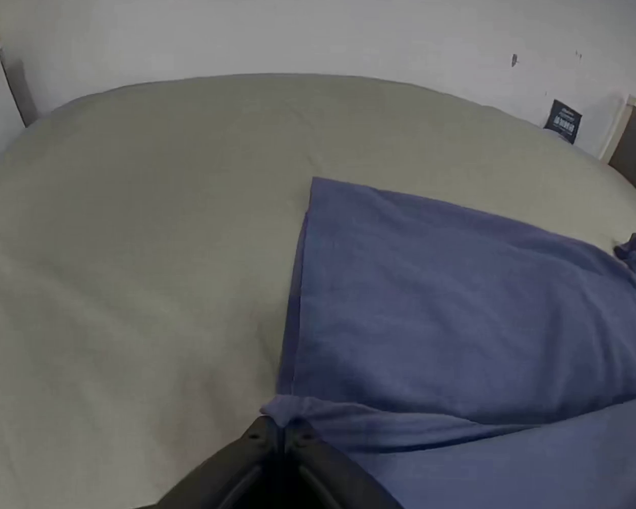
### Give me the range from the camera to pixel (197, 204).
23.6 cm

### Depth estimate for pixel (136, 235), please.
20.6 cm

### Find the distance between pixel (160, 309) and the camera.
16.2 cm

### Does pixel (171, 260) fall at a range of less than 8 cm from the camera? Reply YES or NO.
NO

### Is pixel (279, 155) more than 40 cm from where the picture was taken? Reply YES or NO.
NO

